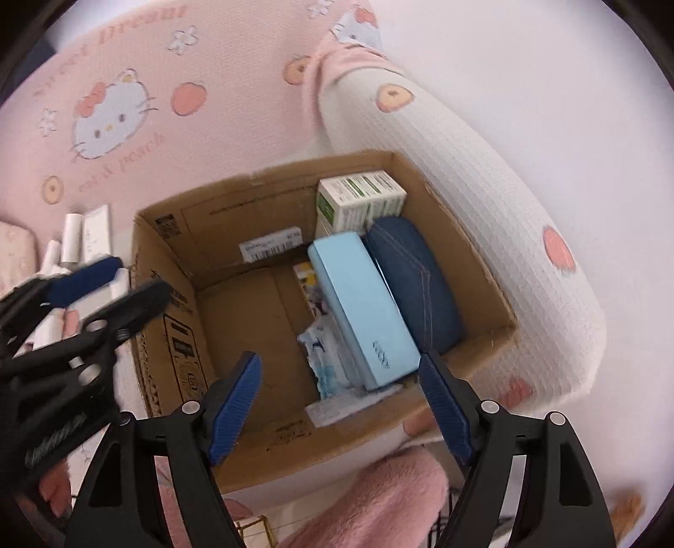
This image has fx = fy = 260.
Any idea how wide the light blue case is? Roughly 5.6 cm.
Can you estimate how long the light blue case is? Around 14.8 cm long.
